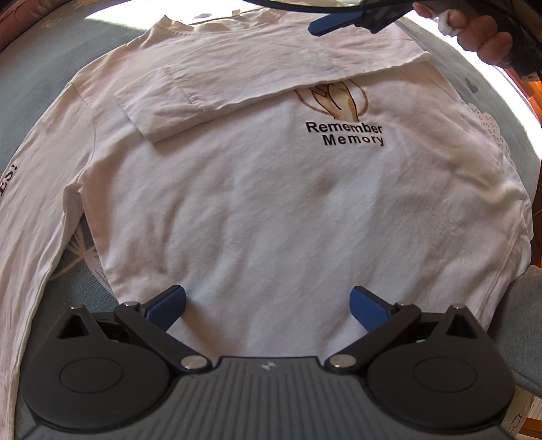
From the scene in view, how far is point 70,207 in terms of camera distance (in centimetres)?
14.0

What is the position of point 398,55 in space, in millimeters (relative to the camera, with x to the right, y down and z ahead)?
(181, -242, 257)

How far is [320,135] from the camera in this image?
7.63 inches

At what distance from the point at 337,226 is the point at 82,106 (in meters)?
0.263

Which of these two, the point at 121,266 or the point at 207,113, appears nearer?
the point at 121,266

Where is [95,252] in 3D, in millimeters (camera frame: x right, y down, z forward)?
(-122, 17, 146)

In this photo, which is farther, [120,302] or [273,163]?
[273,163]

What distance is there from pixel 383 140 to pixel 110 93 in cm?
26.7

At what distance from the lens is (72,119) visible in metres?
0.172

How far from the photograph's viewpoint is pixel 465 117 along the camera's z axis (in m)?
0.248

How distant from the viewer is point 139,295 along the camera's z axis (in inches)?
5.56

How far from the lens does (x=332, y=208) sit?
0.176 meters

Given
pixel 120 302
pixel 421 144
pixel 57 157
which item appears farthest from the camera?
pixel 421 144

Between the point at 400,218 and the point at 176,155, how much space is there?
0.179m

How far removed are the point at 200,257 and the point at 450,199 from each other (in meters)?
0.227

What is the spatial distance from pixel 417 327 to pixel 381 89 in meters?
0.248

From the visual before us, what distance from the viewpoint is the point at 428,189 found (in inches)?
7.60

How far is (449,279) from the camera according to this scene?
0.174m

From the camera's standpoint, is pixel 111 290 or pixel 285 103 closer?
pixel 111 290

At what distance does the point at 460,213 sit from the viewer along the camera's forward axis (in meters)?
0.195

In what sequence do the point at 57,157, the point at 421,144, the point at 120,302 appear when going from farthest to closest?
the point at 421,144 → the point at 57,157 → the point at 120,302

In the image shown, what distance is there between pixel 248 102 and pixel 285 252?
0.425 feet

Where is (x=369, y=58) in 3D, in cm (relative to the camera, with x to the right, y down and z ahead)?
(12.5, -21.2, 24.4)
